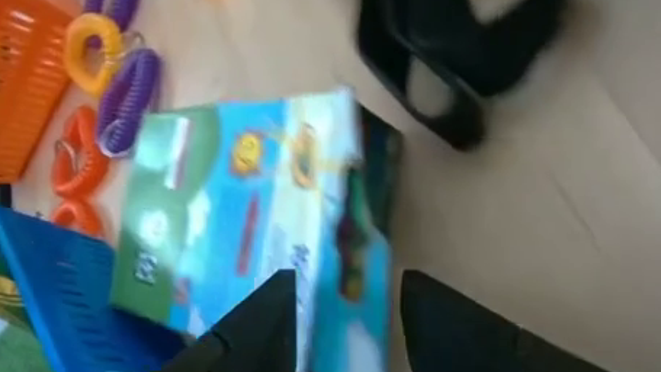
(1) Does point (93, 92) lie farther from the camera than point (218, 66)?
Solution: Yes
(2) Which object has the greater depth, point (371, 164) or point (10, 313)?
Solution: point (10, 313)
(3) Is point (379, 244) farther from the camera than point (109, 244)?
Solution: No
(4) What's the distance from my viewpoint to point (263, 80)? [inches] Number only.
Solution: 7.0
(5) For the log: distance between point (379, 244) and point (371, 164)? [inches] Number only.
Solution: 0.8
